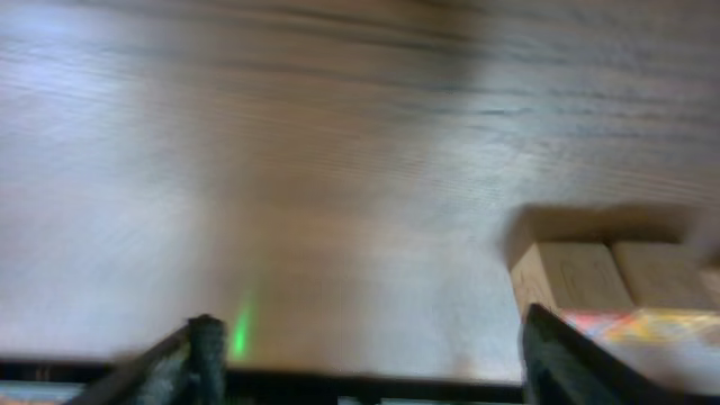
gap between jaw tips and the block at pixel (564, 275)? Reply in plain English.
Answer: The block at pixel (564, 275) sits 9.4 cm from the gripper's fingertips.
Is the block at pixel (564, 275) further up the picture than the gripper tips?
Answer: Yes.
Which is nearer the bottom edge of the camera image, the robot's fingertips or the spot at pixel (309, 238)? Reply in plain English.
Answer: The robot's fingertips are closer to the bottom edge than the spot at pixel (309, 238).
